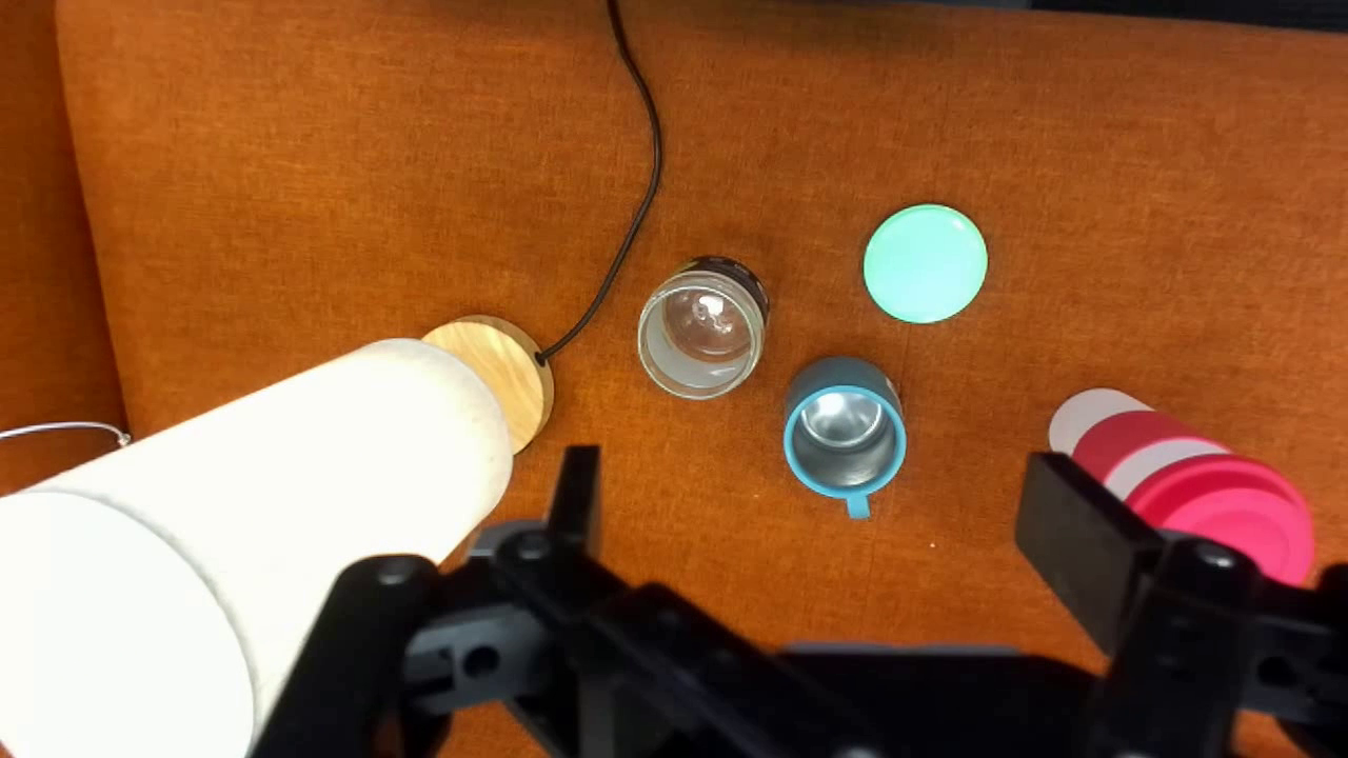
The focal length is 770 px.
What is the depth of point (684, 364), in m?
0.554
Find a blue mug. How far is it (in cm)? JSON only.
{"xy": [844, 474], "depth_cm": 55.3}
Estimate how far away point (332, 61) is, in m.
0.628
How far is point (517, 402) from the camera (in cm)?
63.4
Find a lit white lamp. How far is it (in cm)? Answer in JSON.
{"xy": [317, 495], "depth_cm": 36.1}
